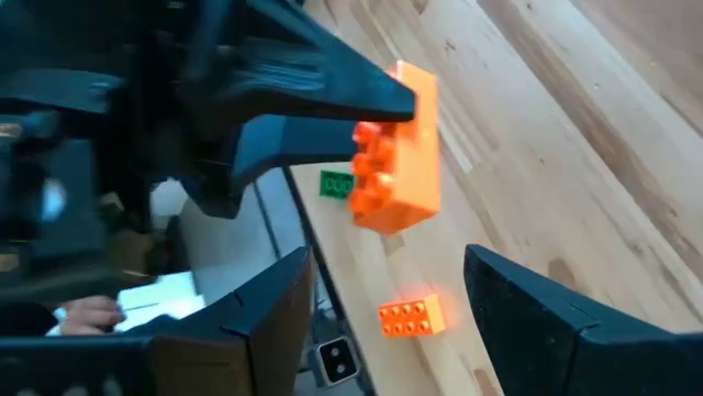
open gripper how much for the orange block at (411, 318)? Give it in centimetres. 3.2
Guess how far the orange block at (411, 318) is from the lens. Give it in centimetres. 33.3
